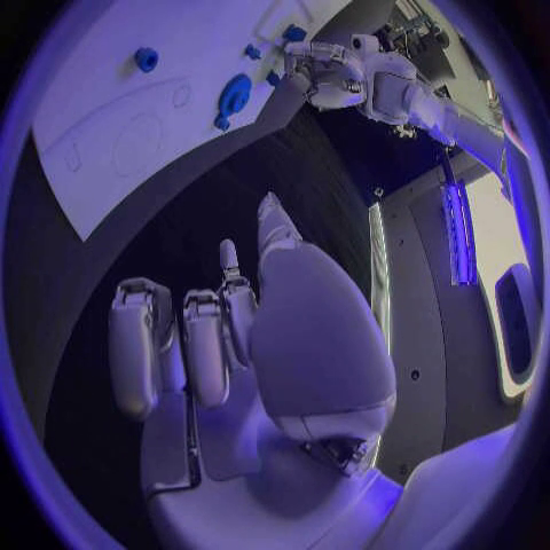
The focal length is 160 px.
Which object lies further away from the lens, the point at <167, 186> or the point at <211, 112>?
It would be the point at <167, 186>.
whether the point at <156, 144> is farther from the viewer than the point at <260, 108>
no
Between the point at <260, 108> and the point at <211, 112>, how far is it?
About 16.8 cm apart.
